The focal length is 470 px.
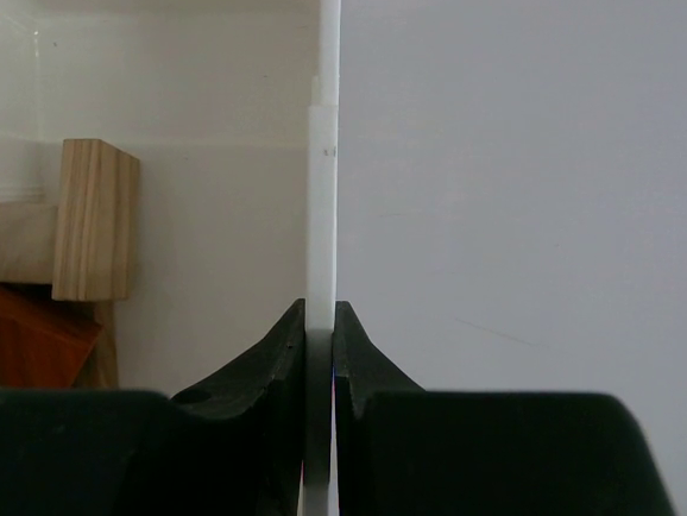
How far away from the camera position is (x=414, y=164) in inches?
23.08

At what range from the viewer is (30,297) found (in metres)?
0.207

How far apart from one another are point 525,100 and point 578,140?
7.6 centimetres

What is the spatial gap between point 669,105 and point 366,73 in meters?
0.346

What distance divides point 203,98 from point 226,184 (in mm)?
44

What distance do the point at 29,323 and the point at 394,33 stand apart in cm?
52.9

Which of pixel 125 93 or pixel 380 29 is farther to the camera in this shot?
pixel 380 29

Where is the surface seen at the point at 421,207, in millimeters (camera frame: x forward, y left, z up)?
(589, -98, 64)

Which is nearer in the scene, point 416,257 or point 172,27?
point 172,27

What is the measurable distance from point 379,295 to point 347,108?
0.246 metres

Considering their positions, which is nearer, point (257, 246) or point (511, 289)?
point (257, 246)

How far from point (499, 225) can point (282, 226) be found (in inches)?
16.02

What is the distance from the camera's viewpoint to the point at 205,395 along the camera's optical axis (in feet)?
0.242

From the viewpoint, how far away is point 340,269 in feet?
2.045

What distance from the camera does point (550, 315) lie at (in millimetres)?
562

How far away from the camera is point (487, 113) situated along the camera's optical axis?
55.7 centimetres

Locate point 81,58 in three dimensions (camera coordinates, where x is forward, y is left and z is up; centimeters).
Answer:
(22.7, 13.0, 9.9)

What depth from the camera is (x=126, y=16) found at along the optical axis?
0.743ft

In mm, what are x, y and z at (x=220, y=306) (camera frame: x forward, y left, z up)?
(226, 60, -23)

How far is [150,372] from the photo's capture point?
22.6 centimetres

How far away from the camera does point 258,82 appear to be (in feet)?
0.737
